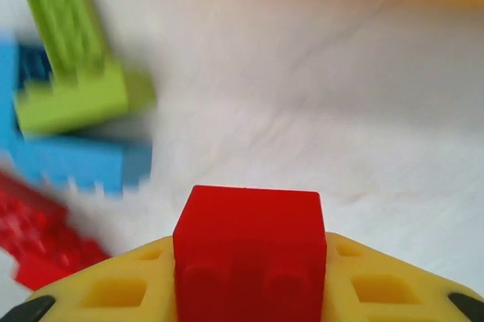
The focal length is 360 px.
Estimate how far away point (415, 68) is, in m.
0.171
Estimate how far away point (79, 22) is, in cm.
19.8
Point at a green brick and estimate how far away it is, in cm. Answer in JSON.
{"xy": [66, 104], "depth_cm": 17.8}
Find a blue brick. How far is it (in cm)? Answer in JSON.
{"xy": [115, 164], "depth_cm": 17.3}
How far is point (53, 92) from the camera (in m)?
0.180
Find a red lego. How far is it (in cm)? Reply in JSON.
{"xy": [251, 246], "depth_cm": 6.9}
